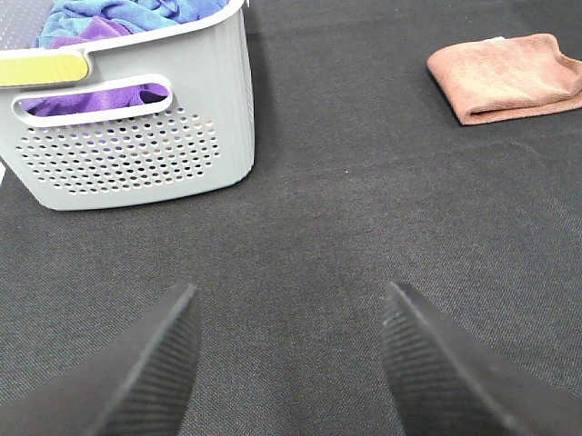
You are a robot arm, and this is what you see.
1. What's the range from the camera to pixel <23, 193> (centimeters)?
approx. 48 cm
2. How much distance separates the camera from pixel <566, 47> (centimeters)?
approx. 61 cm
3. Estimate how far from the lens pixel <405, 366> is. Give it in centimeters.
approx. 11 cm
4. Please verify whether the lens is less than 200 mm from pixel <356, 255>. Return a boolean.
false
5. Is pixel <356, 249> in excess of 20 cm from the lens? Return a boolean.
true
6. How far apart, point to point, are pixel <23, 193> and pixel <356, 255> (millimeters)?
approx. 356 mm
